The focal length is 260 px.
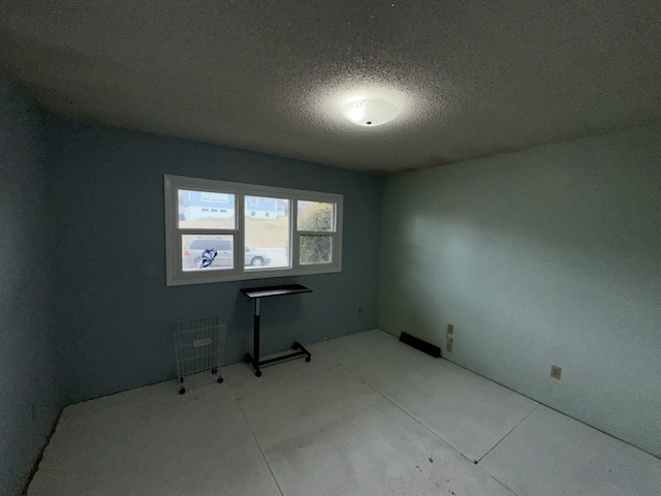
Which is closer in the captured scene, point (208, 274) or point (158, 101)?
point (158, 101)

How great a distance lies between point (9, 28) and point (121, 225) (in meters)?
1.52

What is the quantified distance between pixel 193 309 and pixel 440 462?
99.3 inches

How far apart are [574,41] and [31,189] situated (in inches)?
127

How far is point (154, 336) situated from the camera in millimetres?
2529

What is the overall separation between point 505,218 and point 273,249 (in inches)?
103

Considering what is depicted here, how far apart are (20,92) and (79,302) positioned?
1.58m

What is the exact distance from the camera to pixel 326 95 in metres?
1.60

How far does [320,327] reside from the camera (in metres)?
3.58

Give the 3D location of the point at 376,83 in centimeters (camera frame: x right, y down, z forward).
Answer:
(26, -93, 146)

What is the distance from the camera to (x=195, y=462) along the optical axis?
5.62 feet

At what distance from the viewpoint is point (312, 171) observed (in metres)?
3.33

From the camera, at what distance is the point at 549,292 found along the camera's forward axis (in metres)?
2.38

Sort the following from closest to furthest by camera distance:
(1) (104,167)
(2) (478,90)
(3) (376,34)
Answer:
(3) (376,34), (2) (478,90), (1) (104,167)

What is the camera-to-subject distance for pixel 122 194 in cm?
231

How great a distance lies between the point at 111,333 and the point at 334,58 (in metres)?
2.86

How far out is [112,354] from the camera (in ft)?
7.75

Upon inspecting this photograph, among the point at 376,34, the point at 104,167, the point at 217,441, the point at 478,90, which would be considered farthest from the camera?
the point at 104,167

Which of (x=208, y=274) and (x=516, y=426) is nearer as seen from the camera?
(x=516, y=426)

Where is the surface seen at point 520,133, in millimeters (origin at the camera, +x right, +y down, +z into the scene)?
(1553, -935, 2105)

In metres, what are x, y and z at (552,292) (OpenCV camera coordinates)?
(2.04, 0.41, 2.36)

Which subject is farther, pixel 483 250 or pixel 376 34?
pixel 483 250

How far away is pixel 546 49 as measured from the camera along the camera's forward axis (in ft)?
3.74
